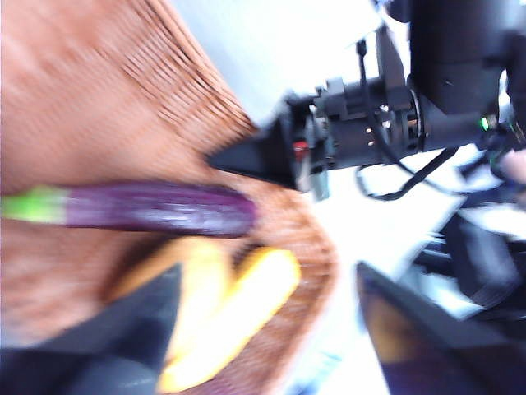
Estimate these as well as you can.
To be level with the eggplant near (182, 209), the gripper must still advance 0.142 m.
Centering the tool tip on the eggplant calls for a sideways translation of 0.065 m left.
